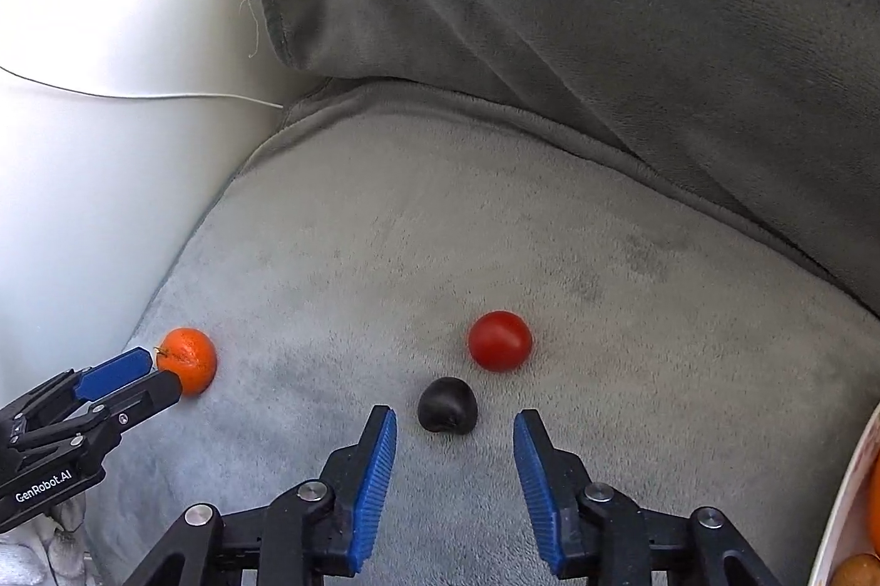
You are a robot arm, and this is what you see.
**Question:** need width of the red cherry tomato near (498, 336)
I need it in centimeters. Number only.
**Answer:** 2.4

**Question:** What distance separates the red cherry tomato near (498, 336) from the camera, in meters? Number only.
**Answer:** 0.147

